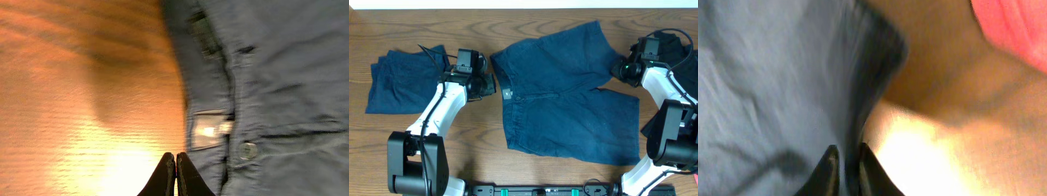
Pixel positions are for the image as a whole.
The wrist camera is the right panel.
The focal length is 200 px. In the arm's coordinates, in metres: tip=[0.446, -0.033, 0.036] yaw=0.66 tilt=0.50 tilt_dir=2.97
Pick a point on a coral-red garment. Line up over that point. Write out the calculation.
Coral-red garment: pixel (1012, 10)
Where the gripper would land: (869, 133)
Gap right in the image: about 0.073 m
Gap up in the image: about 0.071 m
Image right, in the arm's axes = (cos(yaw), sin(yaw)) = (cos(0.66), sin(0.66)) = (0.790, 0.613)
Image up, in the arm's axes = (-sin(yaw), cos(yaw)) = (-0.613, 0.790)
Move = gap right * image right + gap up * image up = 0.073 * (0.790, 0.613) + 0.071 * (-0.613, 0.790) = (0.014, 0.101) m
Target = tip + move = (0.446, -0.033) + (0.014, 0.101) = (0.460, 0.068) m
Distance to move = sqrt(0.014^2 + 0.101^2) = 0.102 m
Lined up before the move (within 0.02 m)? 0.102 >= 0.02, so no
